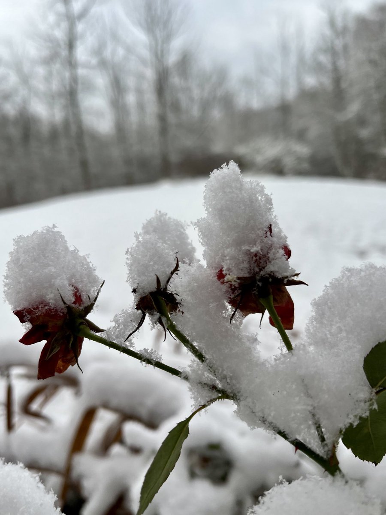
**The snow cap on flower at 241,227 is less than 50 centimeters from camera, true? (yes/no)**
Yes

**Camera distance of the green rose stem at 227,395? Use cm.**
23.0

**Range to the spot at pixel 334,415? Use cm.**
22.3

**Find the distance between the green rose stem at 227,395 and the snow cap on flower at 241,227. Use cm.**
7.2

